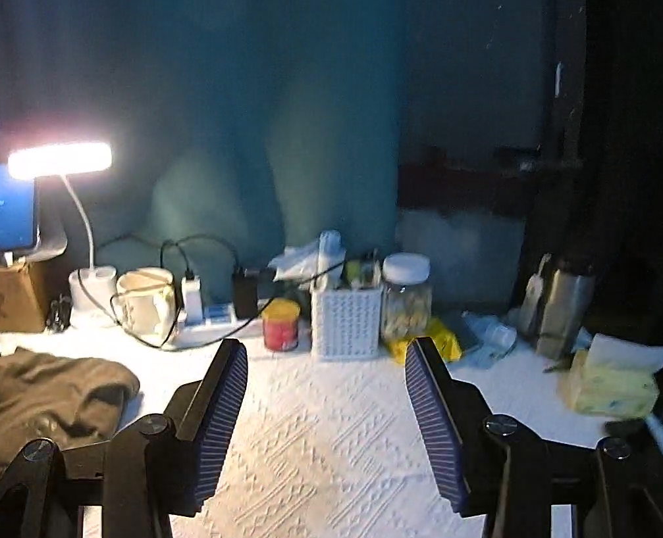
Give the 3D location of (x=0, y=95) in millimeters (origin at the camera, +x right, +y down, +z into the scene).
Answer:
(-588, -295, 491)

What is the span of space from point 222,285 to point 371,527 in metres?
0.44

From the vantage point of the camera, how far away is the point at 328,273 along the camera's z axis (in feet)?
1.90

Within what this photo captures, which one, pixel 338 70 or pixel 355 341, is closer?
pixel 338 70

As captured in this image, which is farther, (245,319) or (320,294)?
(245,319)

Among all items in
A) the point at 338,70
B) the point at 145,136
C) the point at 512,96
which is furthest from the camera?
the point at 512,96

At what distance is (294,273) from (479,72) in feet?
1.45

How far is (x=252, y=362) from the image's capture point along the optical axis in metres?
0.57

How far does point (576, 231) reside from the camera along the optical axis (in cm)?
63.0

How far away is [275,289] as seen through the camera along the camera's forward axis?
63.4cm

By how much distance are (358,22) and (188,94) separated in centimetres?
24.8

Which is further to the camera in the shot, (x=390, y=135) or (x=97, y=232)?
(x=97, y=232)

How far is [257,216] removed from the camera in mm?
594

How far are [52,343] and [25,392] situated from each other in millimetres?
147

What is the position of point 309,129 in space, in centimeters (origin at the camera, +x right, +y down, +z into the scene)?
(-2.9, -18.2, 51.0)

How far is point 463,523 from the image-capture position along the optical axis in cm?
32.4

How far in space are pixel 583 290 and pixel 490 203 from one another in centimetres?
24.0

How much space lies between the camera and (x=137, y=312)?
59.0cm

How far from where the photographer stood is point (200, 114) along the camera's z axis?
1.667ft

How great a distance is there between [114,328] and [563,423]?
0.69 meters

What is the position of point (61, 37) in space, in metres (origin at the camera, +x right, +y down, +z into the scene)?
(-0.424, -0.354, 0.452)

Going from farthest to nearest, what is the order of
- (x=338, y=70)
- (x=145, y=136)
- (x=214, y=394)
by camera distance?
(x=145, y=136) > (x=338, y=70) > (x=214, y=394)

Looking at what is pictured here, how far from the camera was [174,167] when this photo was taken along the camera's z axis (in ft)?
1.80
